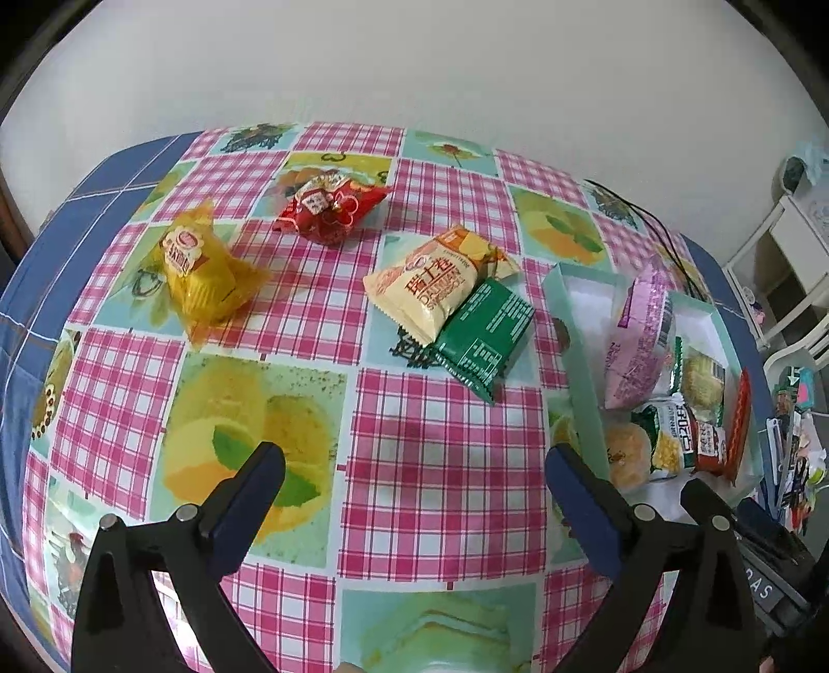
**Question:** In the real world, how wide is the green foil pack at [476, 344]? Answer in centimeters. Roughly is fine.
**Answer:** ~4 centimeters

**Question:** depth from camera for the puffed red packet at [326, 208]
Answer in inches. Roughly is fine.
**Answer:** ~8 inches

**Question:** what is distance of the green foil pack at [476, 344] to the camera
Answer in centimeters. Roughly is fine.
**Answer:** ~19 centimeters

